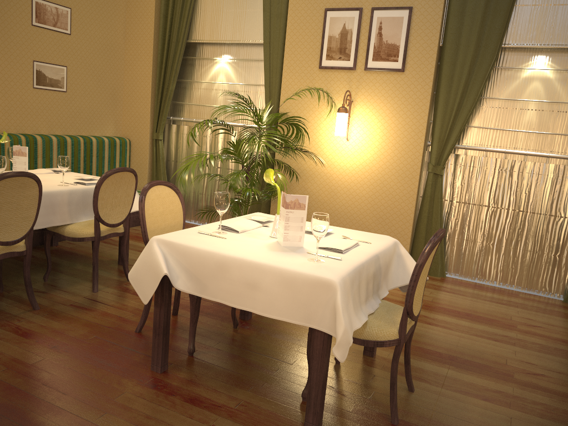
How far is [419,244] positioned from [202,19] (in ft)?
12.2

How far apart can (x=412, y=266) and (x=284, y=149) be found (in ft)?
8.38

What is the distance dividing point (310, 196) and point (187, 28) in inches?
103

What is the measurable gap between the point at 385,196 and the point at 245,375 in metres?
2.94

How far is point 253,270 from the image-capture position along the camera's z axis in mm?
2251

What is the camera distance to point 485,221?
4.92 meters

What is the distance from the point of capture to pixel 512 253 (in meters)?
4.83

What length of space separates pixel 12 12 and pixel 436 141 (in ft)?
14.8

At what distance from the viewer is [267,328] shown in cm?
338

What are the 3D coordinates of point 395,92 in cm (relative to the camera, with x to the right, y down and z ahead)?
(113, -121, 498)

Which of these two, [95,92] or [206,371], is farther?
[95,92]

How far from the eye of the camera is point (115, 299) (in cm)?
363

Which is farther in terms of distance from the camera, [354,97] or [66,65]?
[66,65]

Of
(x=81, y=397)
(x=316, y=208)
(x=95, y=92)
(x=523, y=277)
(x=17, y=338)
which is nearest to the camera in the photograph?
(x=81, y=397)

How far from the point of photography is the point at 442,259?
5.03 meters

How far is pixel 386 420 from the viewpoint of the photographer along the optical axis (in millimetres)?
2417

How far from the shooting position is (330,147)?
5355 millimetres

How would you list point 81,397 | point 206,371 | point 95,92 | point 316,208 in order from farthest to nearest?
point 95,92 > point 316,208 > point 206,371 > point 81,397

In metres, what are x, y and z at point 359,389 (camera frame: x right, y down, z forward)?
(0.41, 0.96, 2.69)

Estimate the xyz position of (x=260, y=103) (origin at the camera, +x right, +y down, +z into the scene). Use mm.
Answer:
(-284, -1321, 5930)

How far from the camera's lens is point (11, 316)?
318cm

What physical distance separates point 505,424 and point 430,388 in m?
0.42

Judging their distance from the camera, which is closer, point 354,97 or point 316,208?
point 354,97
